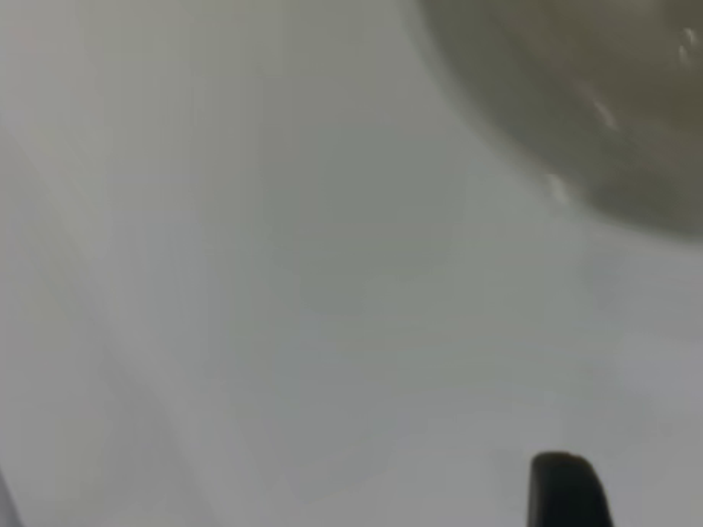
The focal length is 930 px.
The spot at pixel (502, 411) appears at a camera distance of 26.3 cm.
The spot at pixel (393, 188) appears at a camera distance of 23.4 cm.
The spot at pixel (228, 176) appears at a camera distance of 26.0 cm.
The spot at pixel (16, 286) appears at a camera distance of 33.7 cm.
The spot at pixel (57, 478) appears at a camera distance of 40.6 cm.
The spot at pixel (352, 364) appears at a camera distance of 27.8 cm.
